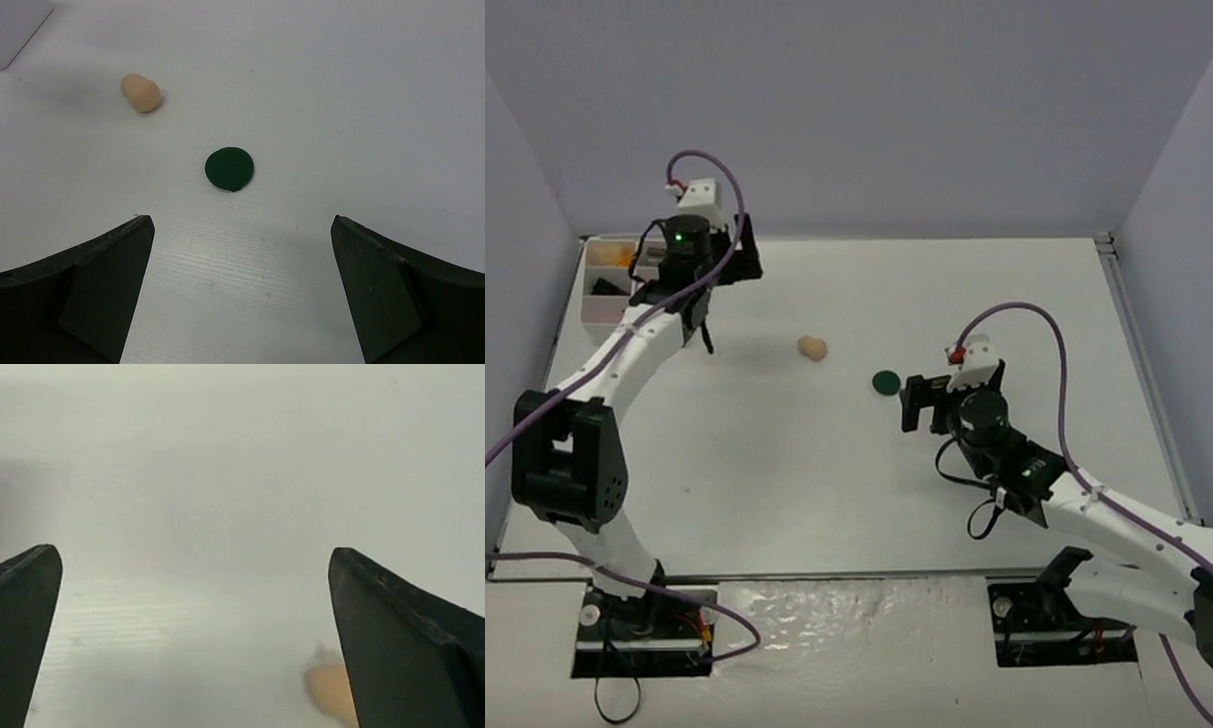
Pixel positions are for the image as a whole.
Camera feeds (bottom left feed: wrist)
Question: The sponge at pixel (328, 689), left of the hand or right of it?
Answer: right

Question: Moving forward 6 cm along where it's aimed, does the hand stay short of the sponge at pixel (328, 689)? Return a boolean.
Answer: false

